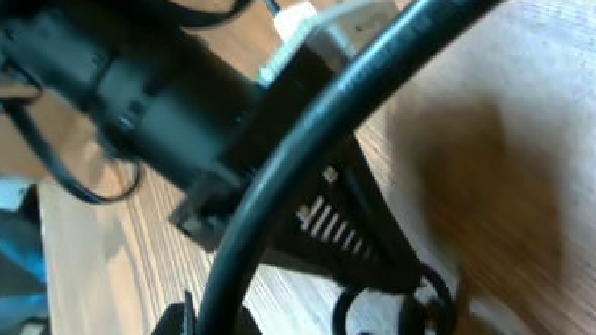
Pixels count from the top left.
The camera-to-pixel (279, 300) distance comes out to 323 millimeters.
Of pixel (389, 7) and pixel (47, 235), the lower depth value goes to pixel (389, 7).
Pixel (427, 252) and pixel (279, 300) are 103 millimeters apart.
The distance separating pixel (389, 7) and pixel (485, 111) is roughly 66 millimeters.
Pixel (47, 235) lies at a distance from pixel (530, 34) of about 644 millimeters.
